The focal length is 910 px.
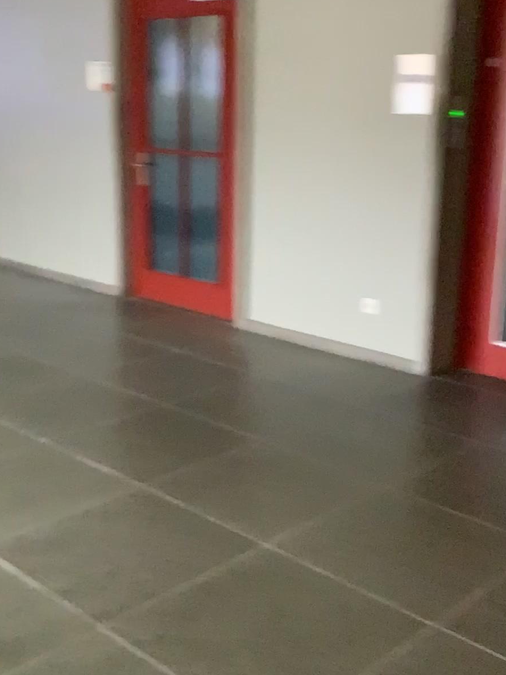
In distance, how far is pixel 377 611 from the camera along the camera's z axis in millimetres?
2739

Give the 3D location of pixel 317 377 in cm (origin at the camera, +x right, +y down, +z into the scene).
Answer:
(35, 21, 495)

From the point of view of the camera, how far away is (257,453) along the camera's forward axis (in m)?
3.92

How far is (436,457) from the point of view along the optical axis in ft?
12.8

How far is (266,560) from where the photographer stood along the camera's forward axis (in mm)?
3032

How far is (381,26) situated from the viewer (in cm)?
488

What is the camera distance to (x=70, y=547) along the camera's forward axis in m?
3.10

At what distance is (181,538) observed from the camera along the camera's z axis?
125 inches

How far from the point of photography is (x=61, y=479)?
363 centimetres

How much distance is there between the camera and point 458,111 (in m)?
4.71

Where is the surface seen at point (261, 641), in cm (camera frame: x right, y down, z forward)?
(3, 85, 258)

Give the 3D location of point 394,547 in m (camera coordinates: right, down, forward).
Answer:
(0.48, 0.72, 3.13)
